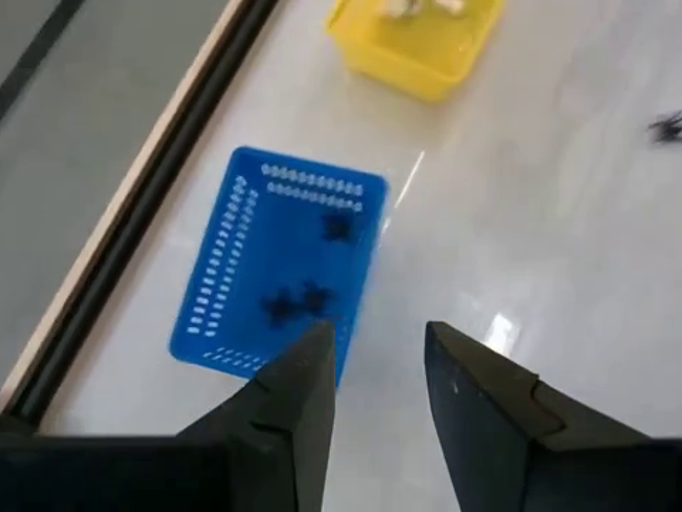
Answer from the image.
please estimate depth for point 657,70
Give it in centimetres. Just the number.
38.3
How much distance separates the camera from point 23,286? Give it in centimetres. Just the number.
126.9
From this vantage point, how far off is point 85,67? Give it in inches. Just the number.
56.1
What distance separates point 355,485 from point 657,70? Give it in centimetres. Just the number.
41.2
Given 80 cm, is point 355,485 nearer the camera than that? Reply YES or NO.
YES
